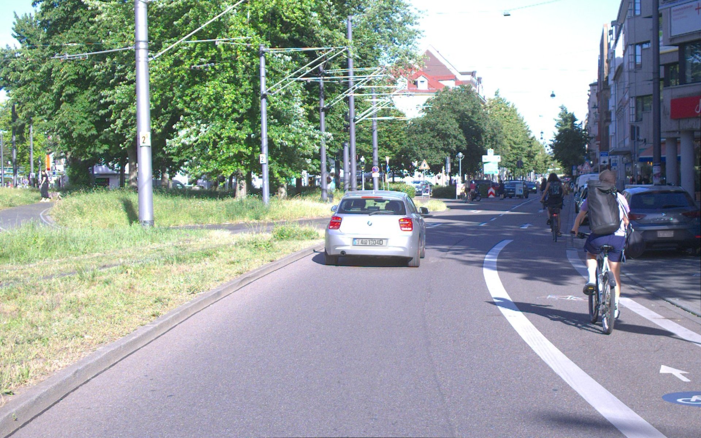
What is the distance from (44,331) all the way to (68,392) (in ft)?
11.1

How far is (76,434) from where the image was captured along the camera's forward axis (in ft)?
25.2

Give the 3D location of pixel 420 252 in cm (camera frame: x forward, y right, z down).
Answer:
(2226, 128, 68)

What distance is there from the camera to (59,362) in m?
9.97

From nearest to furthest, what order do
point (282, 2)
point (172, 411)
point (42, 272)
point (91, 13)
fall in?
point (172, 411) → point (42, 272) → point (282, 2) → point (91, 13)

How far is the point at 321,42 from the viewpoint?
57048 millimetres

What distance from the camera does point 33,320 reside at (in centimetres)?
1314

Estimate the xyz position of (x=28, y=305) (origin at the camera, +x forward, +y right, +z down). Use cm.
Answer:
(1438, -367, 104)

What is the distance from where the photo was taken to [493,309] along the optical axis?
15987 millimetres

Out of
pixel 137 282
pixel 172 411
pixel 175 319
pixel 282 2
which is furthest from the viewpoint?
pixel 282 2

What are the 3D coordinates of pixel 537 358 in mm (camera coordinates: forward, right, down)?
(11508, 1739, 1313)

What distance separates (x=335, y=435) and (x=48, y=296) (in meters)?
8.97

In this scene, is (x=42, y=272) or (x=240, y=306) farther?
(x=42, y=272)

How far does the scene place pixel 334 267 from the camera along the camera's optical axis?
902 inches

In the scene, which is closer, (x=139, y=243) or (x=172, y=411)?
(x=172, y=411)

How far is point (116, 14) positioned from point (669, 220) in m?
44.8

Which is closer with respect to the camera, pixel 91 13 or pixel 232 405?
pixel 232 405

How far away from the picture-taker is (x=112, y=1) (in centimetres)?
6393

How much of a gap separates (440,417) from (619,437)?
1.24 m

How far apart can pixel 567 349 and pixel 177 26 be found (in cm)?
4542

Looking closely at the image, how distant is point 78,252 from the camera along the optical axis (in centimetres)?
2650

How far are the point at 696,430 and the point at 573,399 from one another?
4.18ft

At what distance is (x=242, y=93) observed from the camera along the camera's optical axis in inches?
2141
